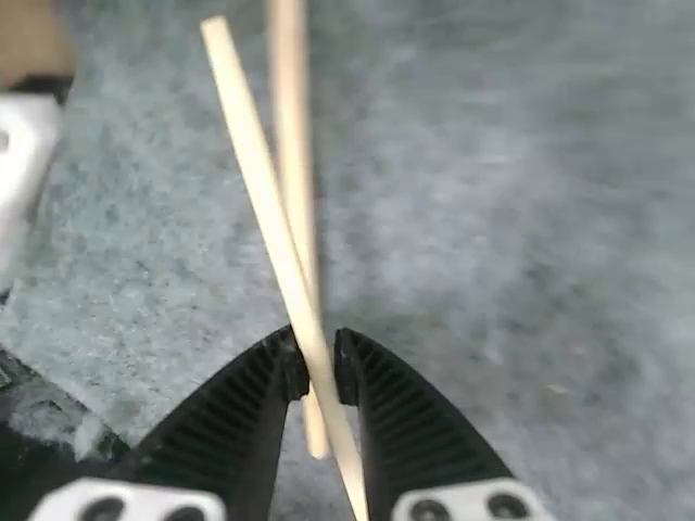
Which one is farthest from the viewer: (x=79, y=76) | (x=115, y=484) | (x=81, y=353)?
(x=81, y=353)

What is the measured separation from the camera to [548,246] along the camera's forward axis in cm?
12.3

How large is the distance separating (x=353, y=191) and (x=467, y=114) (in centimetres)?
3.1

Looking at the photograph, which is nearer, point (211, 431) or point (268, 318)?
point (211, 431)

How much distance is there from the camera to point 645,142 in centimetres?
11.2

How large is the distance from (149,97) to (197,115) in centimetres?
1.0

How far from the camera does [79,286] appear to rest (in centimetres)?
12.3

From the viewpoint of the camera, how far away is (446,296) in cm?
13.0

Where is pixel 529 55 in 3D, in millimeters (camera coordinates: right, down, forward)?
(36, -44, 105)

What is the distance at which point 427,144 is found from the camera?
0.371 feet

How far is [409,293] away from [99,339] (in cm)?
8.3

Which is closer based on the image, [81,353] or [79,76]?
[79,76]

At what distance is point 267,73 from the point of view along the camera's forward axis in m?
0.106

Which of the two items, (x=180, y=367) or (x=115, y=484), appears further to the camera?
(x=180, y=367)

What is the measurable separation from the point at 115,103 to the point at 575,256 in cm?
11.4

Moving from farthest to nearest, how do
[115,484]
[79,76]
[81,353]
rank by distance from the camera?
[81,353] → [79,76] → [115,484]

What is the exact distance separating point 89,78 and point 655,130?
0.411 ft

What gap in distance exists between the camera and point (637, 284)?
127 mm

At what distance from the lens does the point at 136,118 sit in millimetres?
109

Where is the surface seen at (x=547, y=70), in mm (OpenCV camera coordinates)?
(41, -41, 106)

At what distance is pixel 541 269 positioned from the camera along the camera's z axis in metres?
0.126

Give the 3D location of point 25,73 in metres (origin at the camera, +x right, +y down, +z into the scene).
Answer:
(-0.071, -0.040, 0.105)

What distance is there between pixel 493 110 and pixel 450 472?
76mm
